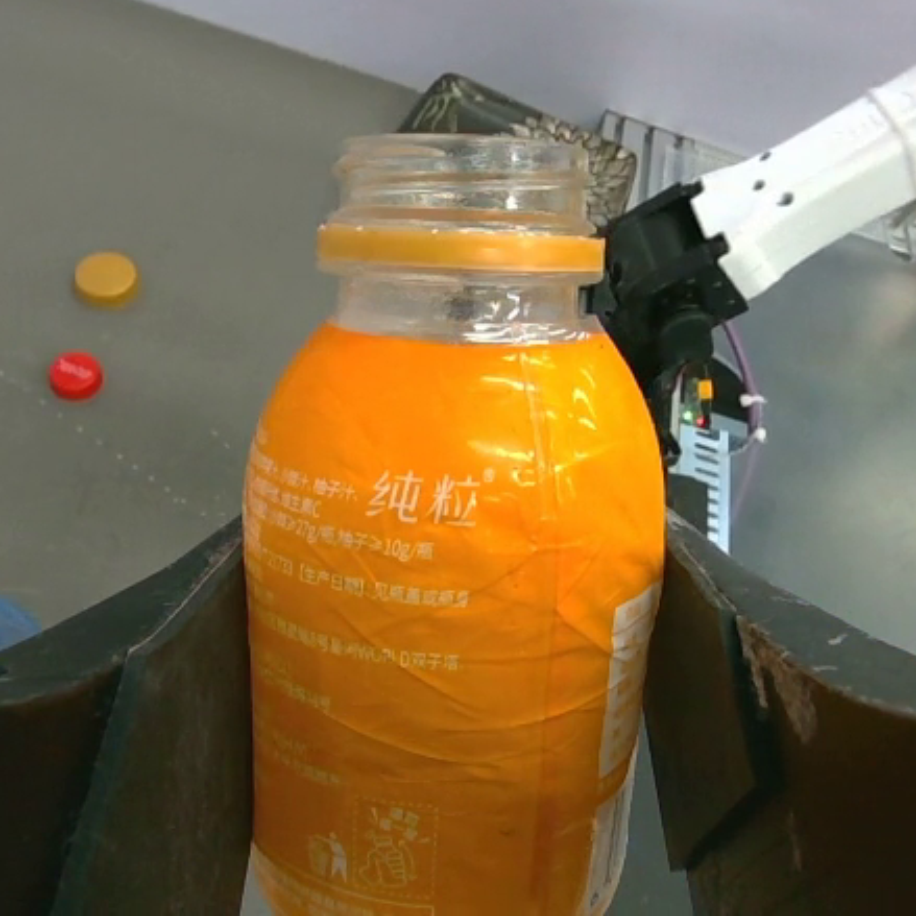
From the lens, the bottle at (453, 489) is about 9.6cm away.
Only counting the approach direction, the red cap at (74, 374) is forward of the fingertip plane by 25.3cm.
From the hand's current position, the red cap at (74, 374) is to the left.
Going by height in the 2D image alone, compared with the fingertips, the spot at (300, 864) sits lower.
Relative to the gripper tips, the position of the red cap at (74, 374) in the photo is higher.
